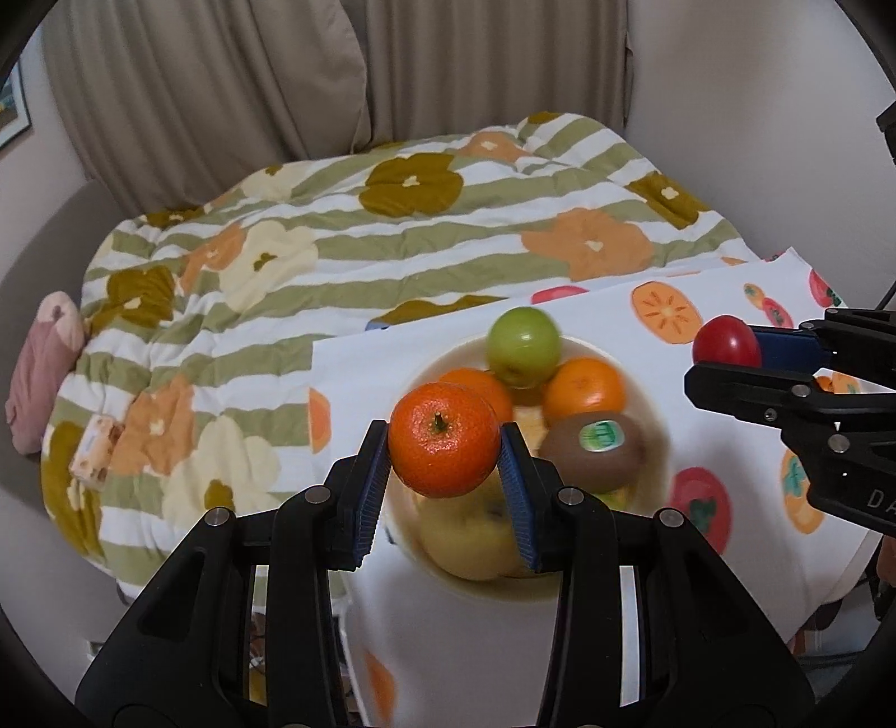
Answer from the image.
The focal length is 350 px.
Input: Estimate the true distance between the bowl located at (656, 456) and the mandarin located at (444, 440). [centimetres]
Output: 17.9
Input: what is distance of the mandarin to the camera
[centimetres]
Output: 9.9
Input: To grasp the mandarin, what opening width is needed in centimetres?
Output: 3.5
